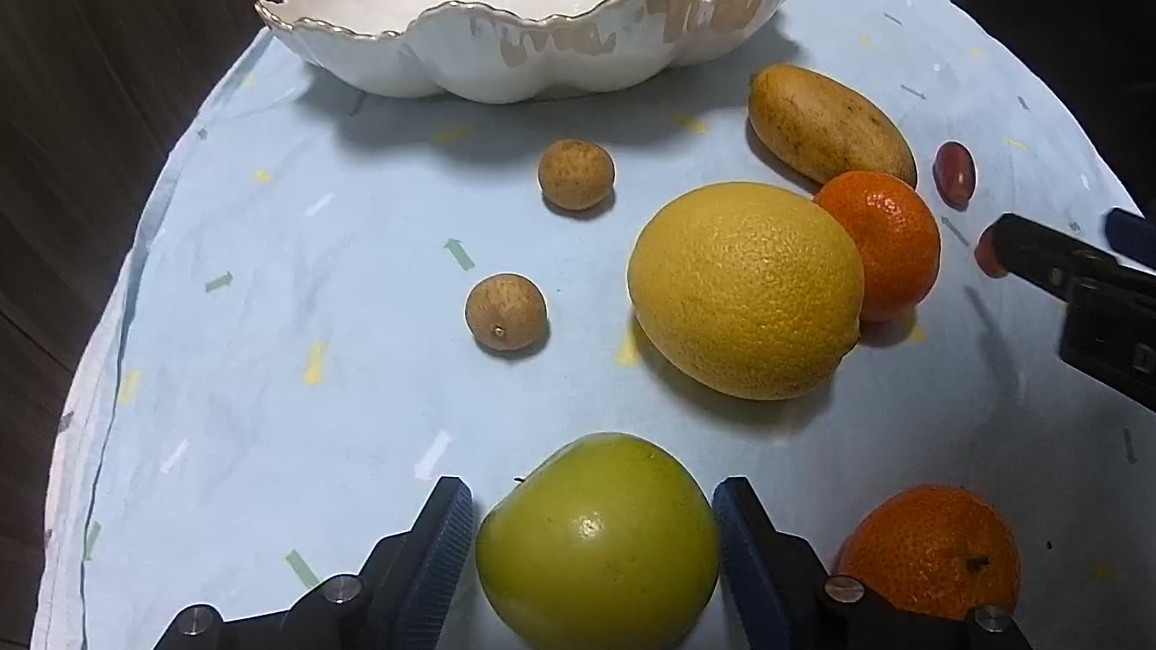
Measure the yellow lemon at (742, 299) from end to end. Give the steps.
Physical span ≈ 5.1 cm
Endpoints: (732, 394), (756, 183)
Apparent span = √((756 − 732)² + (394 − 183)²) = 212 px
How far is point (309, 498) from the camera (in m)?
0.129
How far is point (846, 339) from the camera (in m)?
0.113
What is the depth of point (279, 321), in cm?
15.8
